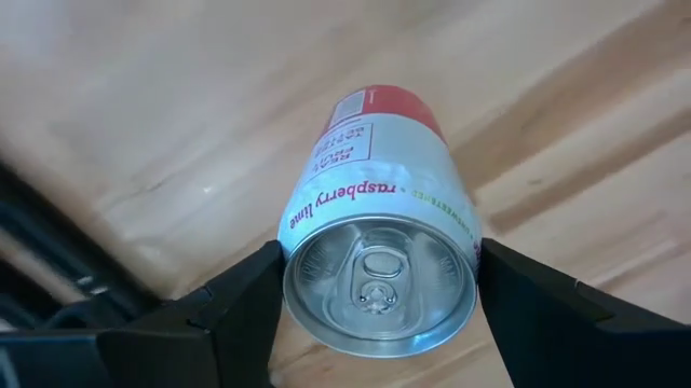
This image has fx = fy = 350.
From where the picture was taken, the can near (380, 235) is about 9.6 centimetres away.
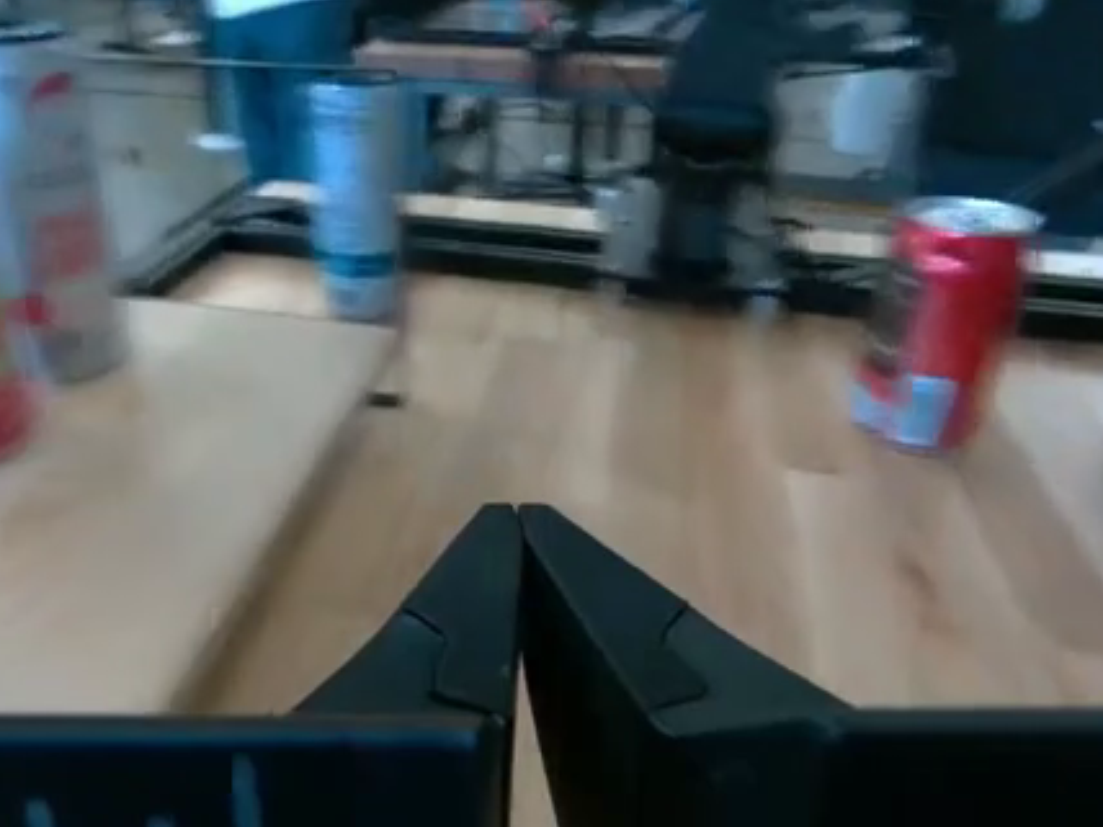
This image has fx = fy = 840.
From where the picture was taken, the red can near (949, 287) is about 39.1 centimetres away.
